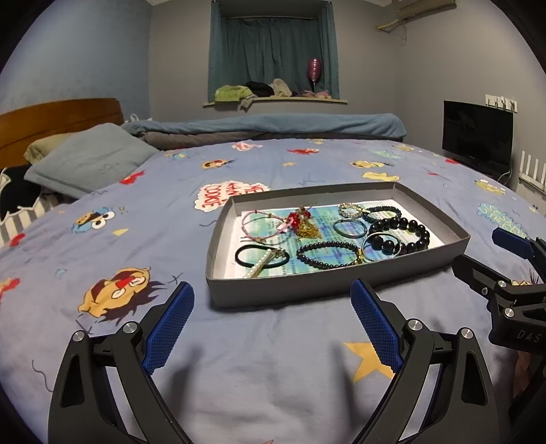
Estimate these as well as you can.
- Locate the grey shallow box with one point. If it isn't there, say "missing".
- (307,285)
